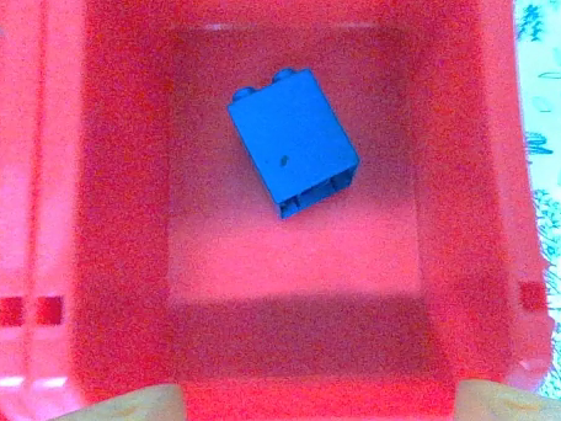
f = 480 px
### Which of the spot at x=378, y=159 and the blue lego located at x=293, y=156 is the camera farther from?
the spot at x=378, y=159

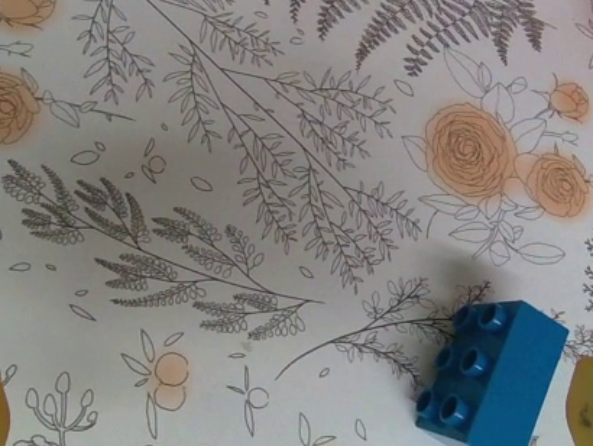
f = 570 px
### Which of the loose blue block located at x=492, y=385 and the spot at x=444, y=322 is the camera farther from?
the spot at x=444, y=322

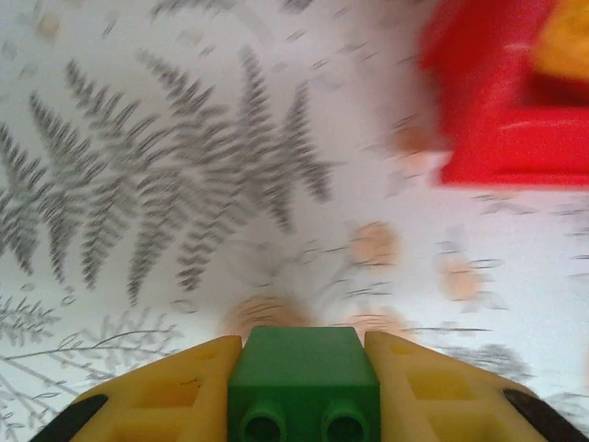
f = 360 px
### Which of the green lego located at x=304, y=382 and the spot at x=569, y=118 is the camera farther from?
the spot at x=569, y=118

